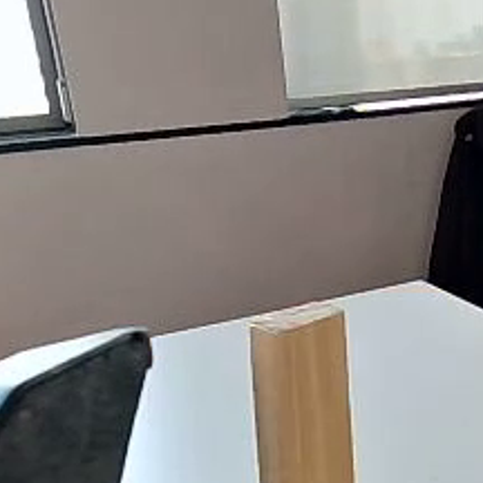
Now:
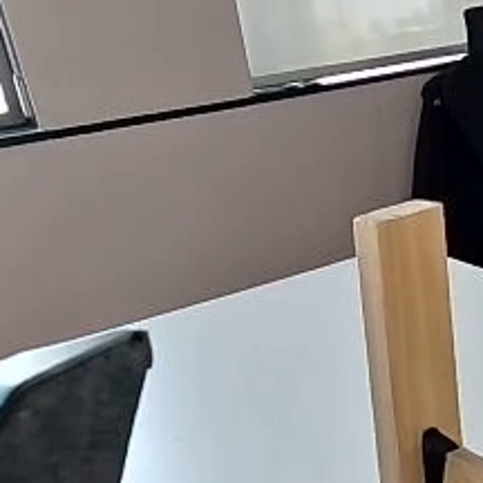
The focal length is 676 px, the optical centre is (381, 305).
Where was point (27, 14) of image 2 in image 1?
[77, 23]
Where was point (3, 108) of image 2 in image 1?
[44, 110]
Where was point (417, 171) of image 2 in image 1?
[443, 206]
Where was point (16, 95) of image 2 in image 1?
[58, 98]
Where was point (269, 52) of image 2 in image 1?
[308, 72]
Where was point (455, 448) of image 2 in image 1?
moved
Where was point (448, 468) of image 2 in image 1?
moved
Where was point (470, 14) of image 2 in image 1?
out of view
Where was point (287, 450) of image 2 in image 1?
out of view
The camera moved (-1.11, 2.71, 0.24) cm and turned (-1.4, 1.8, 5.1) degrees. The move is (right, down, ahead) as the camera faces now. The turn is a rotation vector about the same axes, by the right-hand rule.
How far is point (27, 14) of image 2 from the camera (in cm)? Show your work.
Same point in image 1: (77, 23)
Lens distortion: small
Corrected for the turn = (77, 23) rotated by (1.4, -1.8, -5.1) degrees = (22, 29)
Parallax in y = 29 − 14 = 15 px
Pixels from centre = 29 − 305 = -276 px
Depth = (focal length × move down − pixels from centre × move ahead) ÷ parallax = (676 × 2.71 − (-276) × 0.24) ÷ 15 = (1831.96 − (-66.24)) ÷ 15 = 1898.2 ÷ 15 = 126.5 cm
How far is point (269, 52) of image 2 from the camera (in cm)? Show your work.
Same point in image 1: (308, 72)
Lens distortion: small
Corrected for the turn = (308, 72) rotated by (1.4, -1.8, -5.1) degrees = (264, 61)
Parallax in y = 61 − 52 = 9 px, too small to triangulate
Depth by eye ≈ 160.7 cm
